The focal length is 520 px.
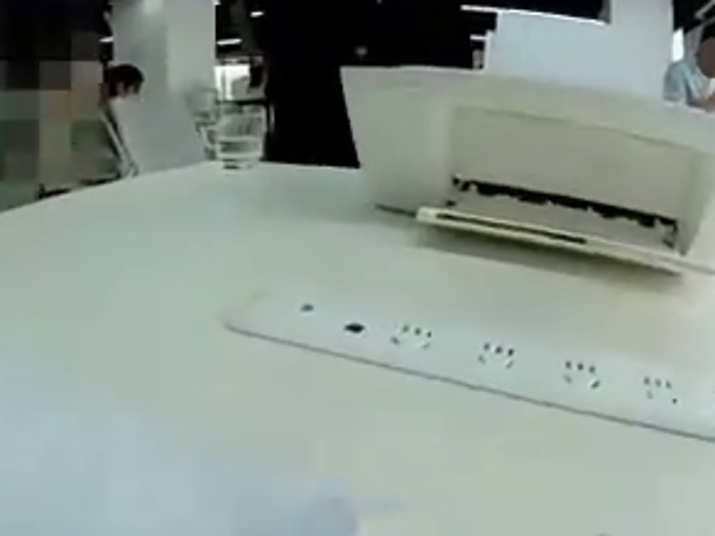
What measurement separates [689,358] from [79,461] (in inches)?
11.93

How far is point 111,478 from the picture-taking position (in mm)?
140

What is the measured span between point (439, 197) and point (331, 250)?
190mm

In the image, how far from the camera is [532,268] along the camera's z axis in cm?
38.5

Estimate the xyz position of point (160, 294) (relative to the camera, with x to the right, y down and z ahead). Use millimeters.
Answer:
(-118, 15, 293)

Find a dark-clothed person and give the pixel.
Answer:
(312, 62)

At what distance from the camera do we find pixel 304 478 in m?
0.152

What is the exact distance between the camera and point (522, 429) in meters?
0.184

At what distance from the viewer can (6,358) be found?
20.6cm

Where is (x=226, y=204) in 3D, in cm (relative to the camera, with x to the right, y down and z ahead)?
(-14.2, -7.2, 55.3)

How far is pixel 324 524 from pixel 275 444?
42 millimetres

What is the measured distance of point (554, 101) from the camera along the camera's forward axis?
0.438 metres

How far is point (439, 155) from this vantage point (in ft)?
1.672

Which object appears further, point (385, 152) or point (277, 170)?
point (277, 170)

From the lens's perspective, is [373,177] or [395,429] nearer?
[395,429]

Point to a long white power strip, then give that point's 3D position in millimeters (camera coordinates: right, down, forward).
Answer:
[522, 373], at (77, 46, 225)

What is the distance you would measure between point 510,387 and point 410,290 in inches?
4.75

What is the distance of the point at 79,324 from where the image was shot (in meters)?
0.249

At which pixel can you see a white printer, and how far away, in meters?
(569, 162), 0.473 meters
